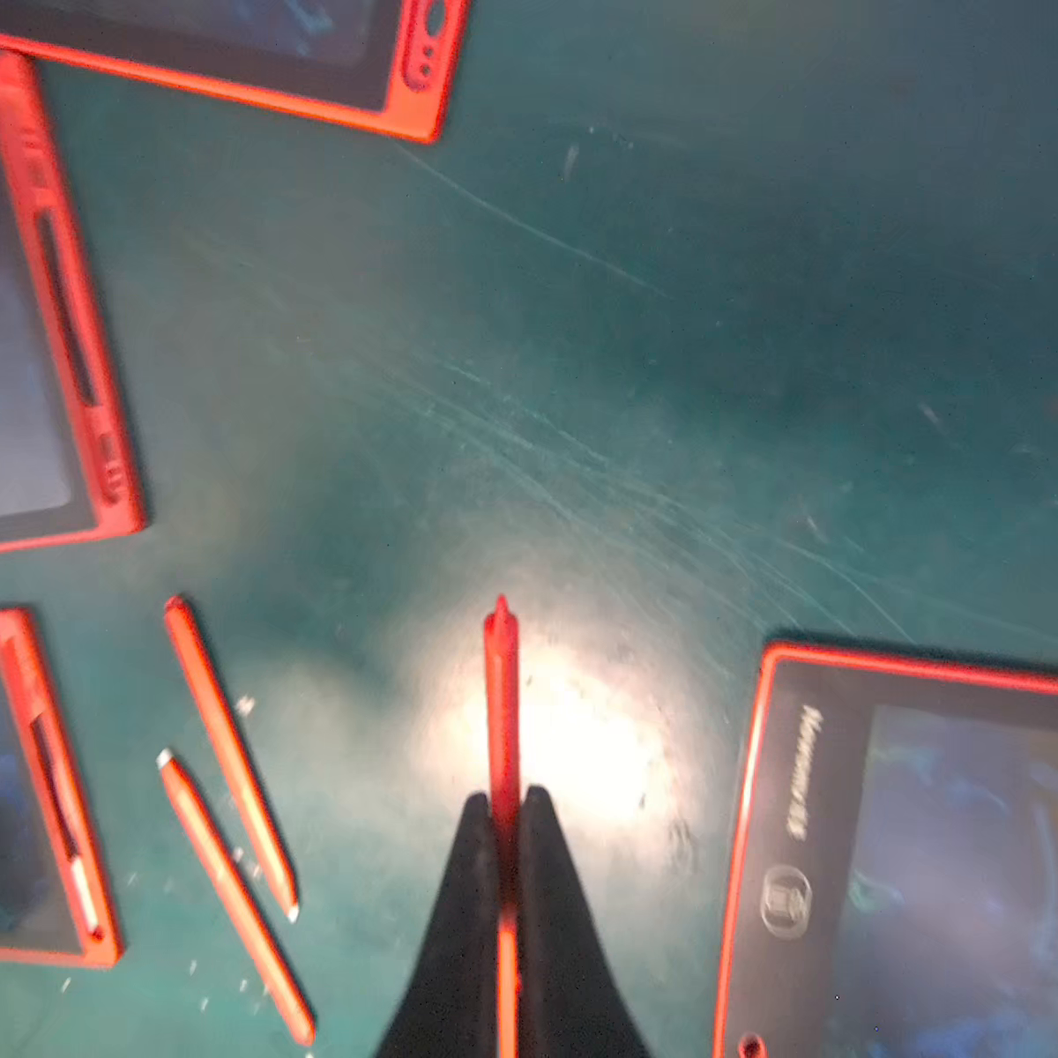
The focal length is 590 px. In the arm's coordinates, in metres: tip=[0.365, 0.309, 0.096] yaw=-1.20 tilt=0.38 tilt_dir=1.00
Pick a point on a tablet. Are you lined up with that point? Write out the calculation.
Tablet: at (1020, 870)
Where the gripper would land: (563, 631)
Error right in the picture ≈ 0.123 m
Error up in the picture ≈ -0.051 m
Picture right, in the arm's axes = (cos(yaw), sin(yaw)) = (cos(-1.20), sin(-1.20)) = (0.362, -0.932)
Picture up, in the arm's axes = (-sin(yaw), cos(yaw)) = (0.932, 0.362)
Move = error right · picture right + error up · picture up = 0.123 · (0.362, -0.932) + (-0.051) · (0.932, 0.362) = (-0.003, -0.133) m
Goal = tip + move = (0.365, 0.309) + (-0.003, -0.133) = (0.362, 0.176) m
Distance to move = √((-0.003)² + (-0.133)²) = 0.133 m
Lined up (within 0.02 m)? 0.133 ≥ 0.02, so no
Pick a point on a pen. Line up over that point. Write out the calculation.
Pen: at (500, 698)
Where the gripper would land: (563, 631)
Error right in the picture ≈ 0.002 m
Error up in the picture ≈ 0.026 m (measured in the arm's xy plane; from this camera angle, the point appears below the landing spot)
Picture right, in the arm's axes = (cos(yaw), sin(yaw)) = (cos(-1.20), sin(-1.20)) = (0.362, -0.932)
Picture up, in the arm's axes = (-sin(yaw), cos(yaw)) = (0.932, 0.362)
Move = error right · picture right + error up · picture up = 0.002 · (0.362, -0.932) + 0.026 · (0.932, 0.362) = (0.025, 0.008) m
Goal = tip + move = (0.365, 0.309) + (0.025, 0.008) = (0.390, 0.317) m
Distance to move = √(0.025² + 0.008²) = 0.026 m
Lined up before moving (within 0.02 m)? 0.026 ≥ 0.02, so no
